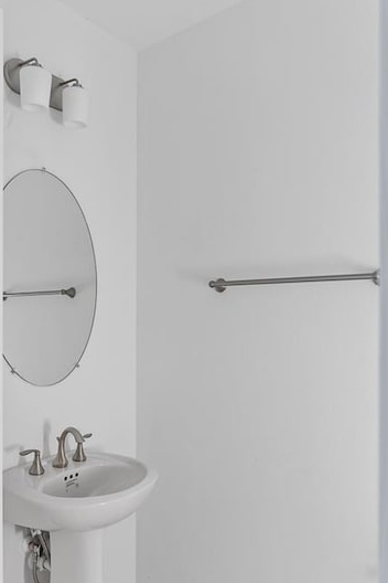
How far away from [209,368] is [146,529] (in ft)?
2.46

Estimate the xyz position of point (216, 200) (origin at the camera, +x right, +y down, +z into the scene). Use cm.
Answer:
(8, -33, 201)

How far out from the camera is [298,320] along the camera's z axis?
5.94ft

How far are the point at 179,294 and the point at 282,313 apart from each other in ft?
1.46

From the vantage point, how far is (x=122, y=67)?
7.23 feet

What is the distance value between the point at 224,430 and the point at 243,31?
1.42 metres

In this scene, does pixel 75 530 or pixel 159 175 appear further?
pixel 159 175

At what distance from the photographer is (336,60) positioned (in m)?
1.75

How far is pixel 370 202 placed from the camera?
1686 mm

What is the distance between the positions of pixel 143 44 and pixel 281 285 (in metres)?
1.16

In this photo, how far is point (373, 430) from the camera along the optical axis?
1661 mm

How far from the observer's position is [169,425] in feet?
6.98

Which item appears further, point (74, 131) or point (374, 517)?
point (74, 131)

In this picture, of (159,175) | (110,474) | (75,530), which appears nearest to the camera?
(75,530)

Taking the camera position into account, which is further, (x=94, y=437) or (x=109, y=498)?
(x=94, y=437)

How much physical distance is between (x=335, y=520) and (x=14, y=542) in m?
1.04

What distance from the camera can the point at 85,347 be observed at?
2.00m

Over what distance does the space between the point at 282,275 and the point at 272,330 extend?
0.19 meters

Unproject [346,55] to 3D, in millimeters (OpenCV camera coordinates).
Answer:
(459, -717, 1730)

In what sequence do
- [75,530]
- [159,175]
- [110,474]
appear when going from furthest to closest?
[159,175] → [110,474] → [75,530]

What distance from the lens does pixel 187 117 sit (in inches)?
82.6

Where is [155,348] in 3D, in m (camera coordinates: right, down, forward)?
(-0.16, 0.23, 2.18)

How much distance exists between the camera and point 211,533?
2.00m
